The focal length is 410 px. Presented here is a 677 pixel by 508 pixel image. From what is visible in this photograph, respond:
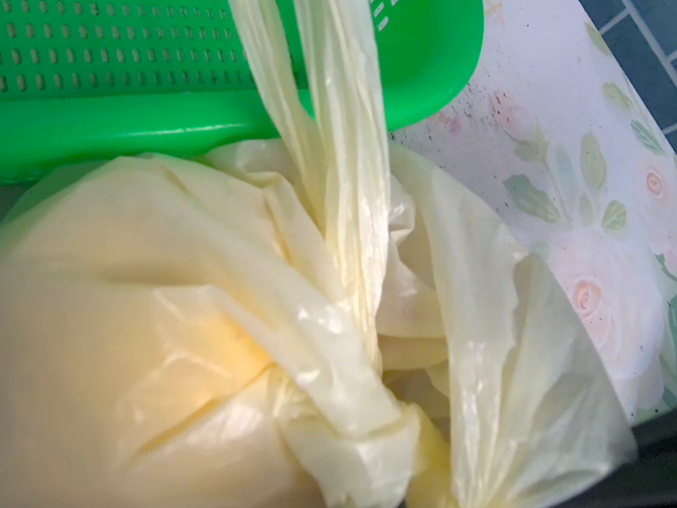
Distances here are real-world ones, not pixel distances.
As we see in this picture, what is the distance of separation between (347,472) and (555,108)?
1.108ft

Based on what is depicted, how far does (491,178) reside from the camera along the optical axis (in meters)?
0.281

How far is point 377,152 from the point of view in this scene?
0.311 ft

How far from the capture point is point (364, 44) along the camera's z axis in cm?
9.4

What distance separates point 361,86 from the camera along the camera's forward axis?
9.4cm

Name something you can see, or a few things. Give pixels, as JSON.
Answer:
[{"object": "knot", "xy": [361, 439]}]

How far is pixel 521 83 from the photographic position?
0.317 m

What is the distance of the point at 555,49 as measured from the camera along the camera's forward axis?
344 millimetres

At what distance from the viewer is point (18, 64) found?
0.188 m

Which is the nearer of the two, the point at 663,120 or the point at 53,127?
the point at 53,127

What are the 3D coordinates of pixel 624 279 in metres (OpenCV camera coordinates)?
(0.227, 0.019, 0.310)

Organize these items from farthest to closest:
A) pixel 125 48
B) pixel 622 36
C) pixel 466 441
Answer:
pixel 622 36 → pixel 125 48 → pixel 466 441

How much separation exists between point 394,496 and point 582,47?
0.416m

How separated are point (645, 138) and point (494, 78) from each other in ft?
0.591

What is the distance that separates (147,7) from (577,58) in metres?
0.346

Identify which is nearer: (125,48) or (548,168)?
(125,48)

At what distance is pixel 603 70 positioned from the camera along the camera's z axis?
36.4cm

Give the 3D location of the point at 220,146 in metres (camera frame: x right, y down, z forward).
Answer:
(-0.033, -0.029, 0.119)
